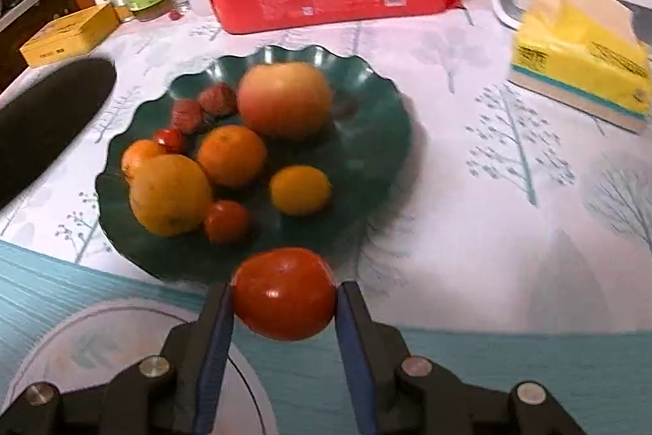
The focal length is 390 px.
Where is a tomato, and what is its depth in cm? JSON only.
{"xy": [284, 294], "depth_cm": 11.0}
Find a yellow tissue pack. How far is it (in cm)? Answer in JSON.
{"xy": [580, 64], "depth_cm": 23.4}
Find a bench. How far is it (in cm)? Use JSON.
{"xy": [570, 198], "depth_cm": 21.2}
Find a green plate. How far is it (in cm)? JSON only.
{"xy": [385, 134], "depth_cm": 26.3}
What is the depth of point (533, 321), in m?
0.17
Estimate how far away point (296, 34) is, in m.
0.42
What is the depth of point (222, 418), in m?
0.18
